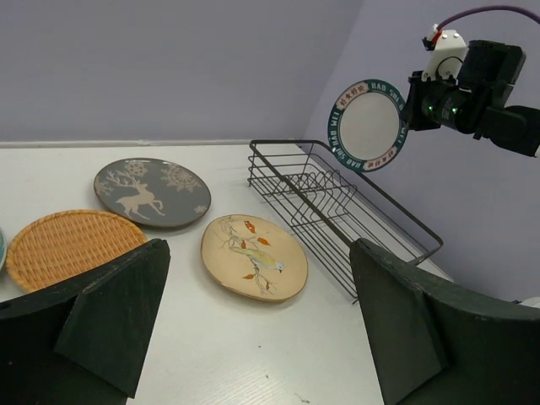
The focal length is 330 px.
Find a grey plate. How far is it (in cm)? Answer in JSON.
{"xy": [153, 191], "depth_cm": 63.4}
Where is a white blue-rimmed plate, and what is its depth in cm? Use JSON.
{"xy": [366, 126], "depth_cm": 71.9}
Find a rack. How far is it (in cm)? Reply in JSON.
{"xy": [331, 207], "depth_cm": 85.4}
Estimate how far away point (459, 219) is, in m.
0.806
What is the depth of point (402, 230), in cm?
89.6
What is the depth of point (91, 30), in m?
0.587
